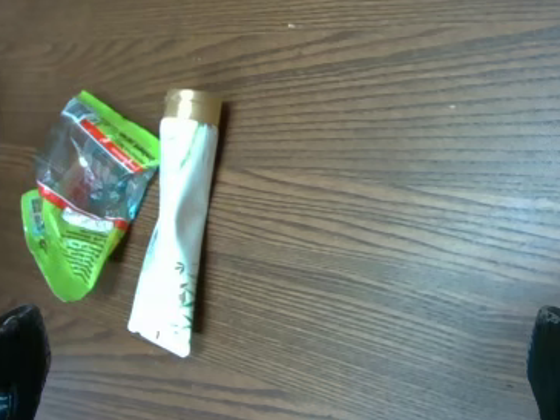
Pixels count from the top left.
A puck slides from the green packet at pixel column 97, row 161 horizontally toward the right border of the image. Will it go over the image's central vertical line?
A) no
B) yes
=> B)
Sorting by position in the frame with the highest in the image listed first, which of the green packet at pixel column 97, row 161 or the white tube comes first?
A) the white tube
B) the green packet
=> B)
